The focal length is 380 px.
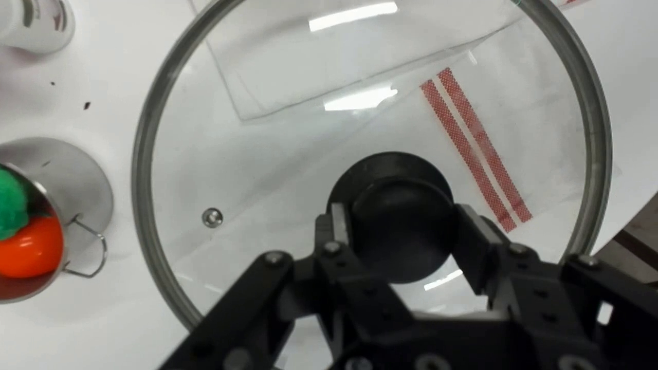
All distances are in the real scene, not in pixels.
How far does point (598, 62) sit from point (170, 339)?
404 millimetres

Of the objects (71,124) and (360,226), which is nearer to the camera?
(360,226)

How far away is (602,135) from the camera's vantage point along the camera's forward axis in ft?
0.63

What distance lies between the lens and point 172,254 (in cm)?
30.1

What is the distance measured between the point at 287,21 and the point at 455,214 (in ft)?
0.60

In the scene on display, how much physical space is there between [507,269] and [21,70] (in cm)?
32.5

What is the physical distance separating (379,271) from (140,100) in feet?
0.71

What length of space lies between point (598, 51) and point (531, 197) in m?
0.12

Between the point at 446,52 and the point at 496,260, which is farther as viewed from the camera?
the point at 446,52

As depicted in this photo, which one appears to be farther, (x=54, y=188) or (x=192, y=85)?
(x=192, y=85)

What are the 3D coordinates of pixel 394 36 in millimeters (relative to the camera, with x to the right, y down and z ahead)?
(46, -106, 268)

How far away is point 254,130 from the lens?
281 millimetres

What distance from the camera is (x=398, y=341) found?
3.09 inches

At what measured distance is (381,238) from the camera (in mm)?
154

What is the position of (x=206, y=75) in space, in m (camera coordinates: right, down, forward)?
(-0.088, -0.079, 0.269)

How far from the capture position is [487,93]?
28.2 centimetres

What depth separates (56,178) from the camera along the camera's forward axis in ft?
0.80

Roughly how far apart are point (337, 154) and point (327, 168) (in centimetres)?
1.3

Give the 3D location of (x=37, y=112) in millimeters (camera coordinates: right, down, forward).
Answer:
(-209, -53, 271)

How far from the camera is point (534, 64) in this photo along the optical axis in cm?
27.9

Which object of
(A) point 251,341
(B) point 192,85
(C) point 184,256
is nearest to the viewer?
(A) point 251,341

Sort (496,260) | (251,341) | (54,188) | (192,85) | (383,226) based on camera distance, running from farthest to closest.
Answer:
(192,85) > (54,188) > (383,226) > (496,260) > (251,341)

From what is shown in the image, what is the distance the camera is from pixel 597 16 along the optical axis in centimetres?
27.3
